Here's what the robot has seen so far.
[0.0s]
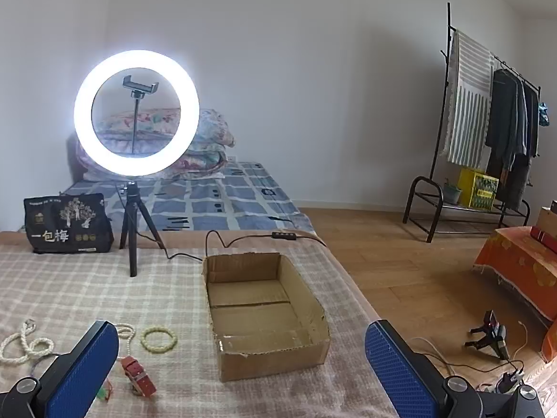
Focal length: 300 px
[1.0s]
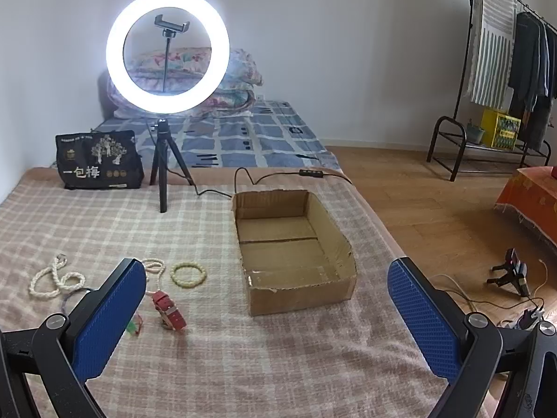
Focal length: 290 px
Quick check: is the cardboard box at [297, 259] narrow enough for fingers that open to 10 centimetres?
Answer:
No.
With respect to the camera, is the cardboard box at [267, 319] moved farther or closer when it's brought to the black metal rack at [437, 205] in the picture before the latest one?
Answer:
farther
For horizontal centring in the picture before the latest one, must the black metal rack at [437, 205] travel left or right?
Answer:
left
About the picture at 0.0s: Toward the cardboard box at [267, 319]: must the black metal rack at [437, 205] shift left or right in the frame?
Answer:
left
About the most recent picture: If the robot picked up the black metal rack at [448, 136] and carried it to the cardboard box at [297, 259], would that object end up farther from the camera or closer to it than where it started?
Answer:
closer
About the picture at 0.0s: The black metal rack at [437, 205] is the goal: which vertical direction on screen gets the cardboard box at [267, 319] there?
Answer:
up
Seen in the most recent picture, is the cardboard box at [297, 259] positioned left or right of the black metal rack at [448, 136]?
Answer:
left
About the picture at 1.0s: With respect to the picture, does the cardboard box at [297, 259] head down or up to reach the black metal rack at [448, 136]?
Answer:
up
